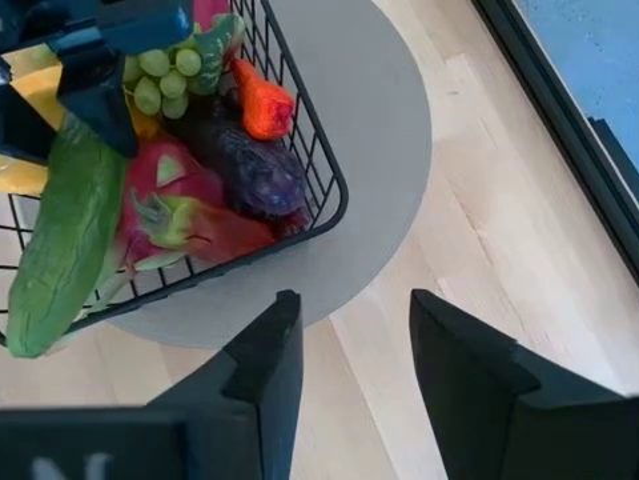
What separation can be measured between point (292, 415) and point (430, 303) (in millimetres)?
38

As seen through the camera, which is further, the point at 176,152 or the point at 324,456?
the point at 324,456

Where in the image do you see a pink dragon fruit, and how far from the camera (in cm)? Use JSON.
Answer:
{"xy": [192, 178], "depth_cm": 26.9}

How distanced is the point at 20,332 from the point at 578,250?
39.7 centimetres

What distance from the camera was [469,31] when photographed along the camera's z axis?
0.411m

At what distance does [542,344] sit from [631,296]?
8.5 cm

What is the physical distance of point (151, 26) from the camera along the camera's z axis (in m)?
0.176

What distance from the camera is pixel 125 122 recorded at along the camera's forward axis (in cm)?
22.3

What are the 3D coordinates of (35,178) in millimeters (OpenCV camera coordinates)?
(-181, -40, 269)

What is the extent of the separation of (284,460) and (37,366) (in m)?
0.370

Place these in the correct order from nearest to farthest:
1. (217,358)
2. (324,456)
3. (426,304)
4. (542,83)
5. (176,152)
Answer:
(217,358), (426,304), (176,152), (324,456), (542,83)

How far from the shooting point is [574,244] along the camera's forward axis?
36.7cm

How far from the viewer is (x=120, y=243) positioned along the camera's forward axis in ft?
0.816

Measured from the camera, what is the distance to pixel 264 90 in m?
0.277

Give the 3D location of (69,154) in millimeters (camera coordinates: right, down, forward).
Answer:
(-138, -47, 233)

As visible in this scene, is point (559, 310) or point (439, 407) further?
point (559, 310)

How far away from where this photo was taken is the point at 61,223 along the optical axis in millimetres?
213

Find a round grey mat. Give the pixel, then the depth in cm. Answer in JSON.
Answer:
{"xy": [372, 147], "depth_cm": 38.8}

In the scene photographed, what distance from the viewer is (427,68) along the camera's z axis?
1.327 feet
